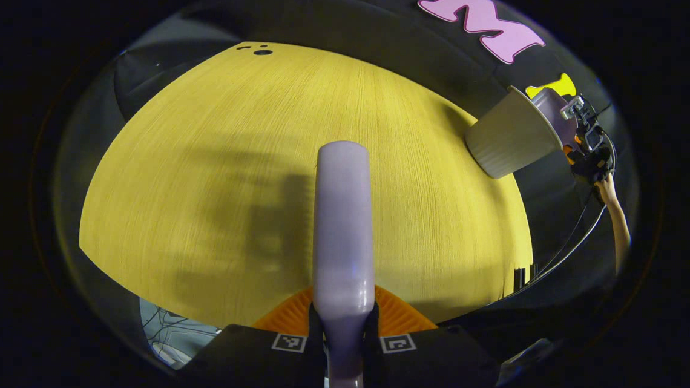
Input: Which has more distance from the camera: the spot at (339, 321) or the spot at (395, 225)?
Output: spot at (395, 225)
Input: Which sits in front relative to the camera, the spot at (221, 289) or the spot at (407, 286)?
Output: spot at (221, 289)
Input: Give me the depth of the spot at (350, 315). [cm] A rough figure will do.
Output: 9
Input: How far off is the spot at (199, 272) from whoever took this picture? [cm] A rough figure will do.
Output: 13
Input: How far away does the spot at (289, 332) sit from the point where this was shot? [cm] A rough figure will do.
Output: 7
